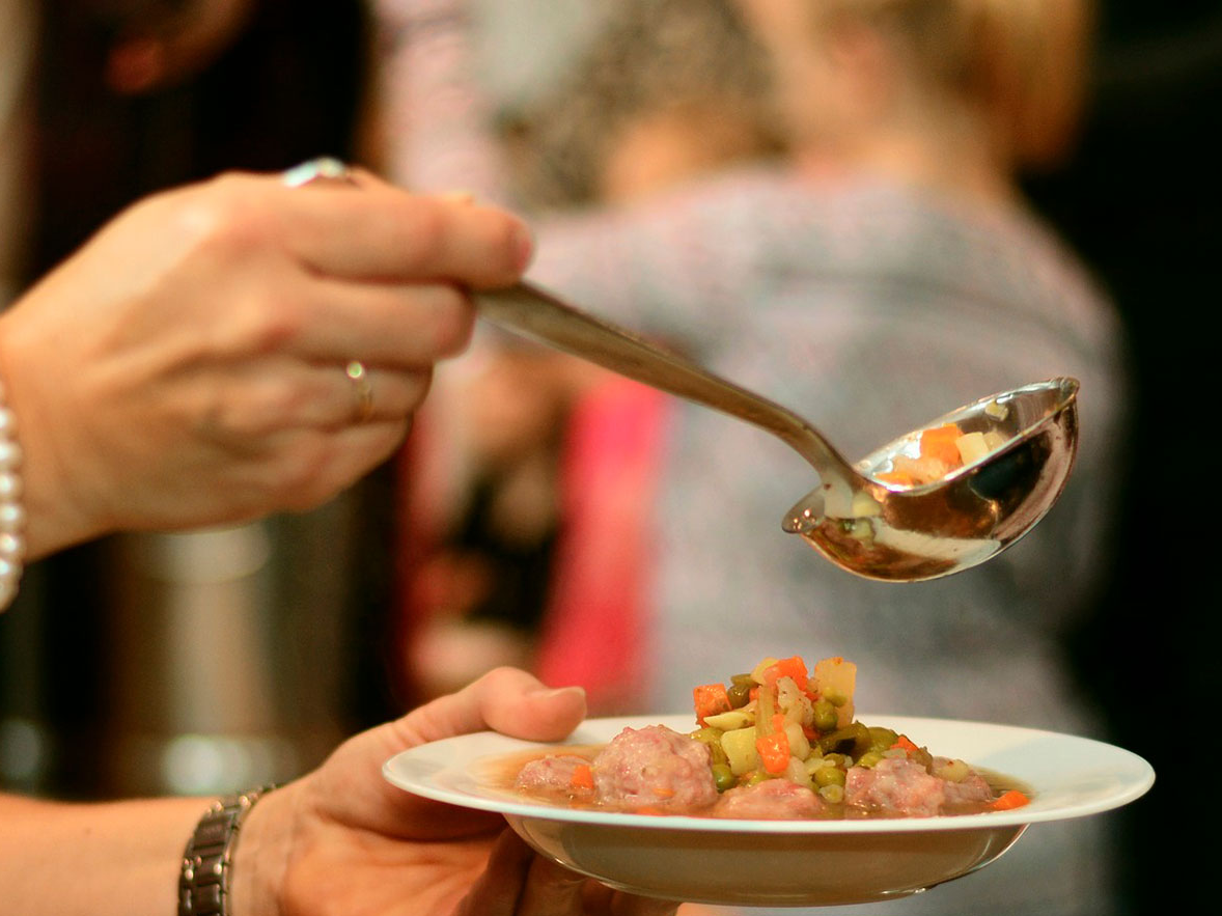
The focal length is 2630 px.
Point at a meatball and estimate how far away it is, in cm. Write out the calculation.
Pixel: (655, 773)
Edges: (595, 766), (716, 779)
Size in pixels = √((716 − 595)² + (779 − 766)²) = 122 px
Real size ≈ 3.7 cm
Depth = focal length × real size / size in pixels = 2630 × 3.7 / 122 = 79.8 cm
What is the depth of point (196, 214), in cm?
64.2
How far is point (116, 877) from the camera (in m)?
0.94
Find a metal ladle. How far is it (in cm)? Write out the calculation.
Pixel: (845, 490)
Edges: (289, 182), (1034, 519)
Size in pixels = √((1034 − 289)² + (519 − 182)²) = 818 px
Real size ≈ 26.3 cm
Depth = focal length × real size / size in pixels = 2630 × 26.3 / 818 = 84.6 cm
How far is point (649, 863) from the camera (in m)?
0.76
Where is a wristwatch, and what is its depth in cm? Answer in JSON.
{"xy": [217, 891], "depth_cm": 90.7}
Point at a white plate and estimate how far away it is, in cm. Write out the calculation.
Pixel: (790, 845)
Edges: (400, 786), (1150, 781)
Size in pixels = √((1150 − 400)² + (786 − 781)²) = 750 px
Real size ≈ 21.5 cm
Depth = focal length × real size / size in pixels = 2630 × 21.5 / 750 = 75.4 cm
